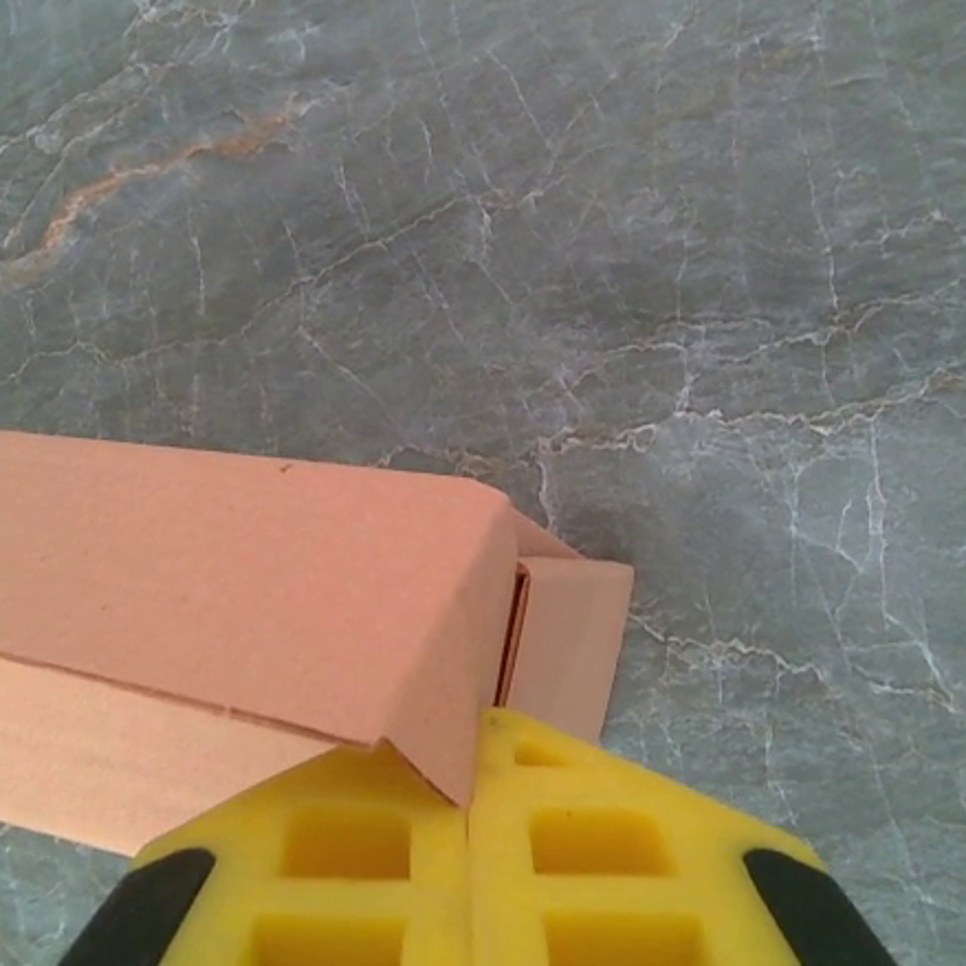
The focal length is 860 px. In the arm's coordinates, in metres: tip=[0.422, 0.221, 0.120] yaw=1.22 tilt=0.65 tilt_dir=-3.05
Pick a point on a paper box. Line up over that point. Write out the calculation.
Paper box: at (67, 637)
Where the gripper would land: (621, 644)
Gap right in the image: about -0.028 m
Gap up in the image: about 0.014 m
Image right, in the arm's axes = (cos(yaw), sin(yaw)) = (cos(1.22), sin(1.22)) = (0.344, 0.939)
Image up, in the arm's axes = (-sin(yaw), cos(yaw)) = (-0.939, 0.344)
Move = gap right * image right + gap up * image up = -0.028 * (0.344, 0.939) + 0.014 * (-0.939, 0.344) = (-0.023, -0.021) m
Target = tip + move = (0.422, 0.221) + (-0.023, -0.021) = (0.399, 0.200) m
Length of the move = sqrt((-0.023)^2 + (-0.021)^2) = 0.031 m
Lined up to begin with (within 0.02 m)? 0.031 >= 0.02, so no
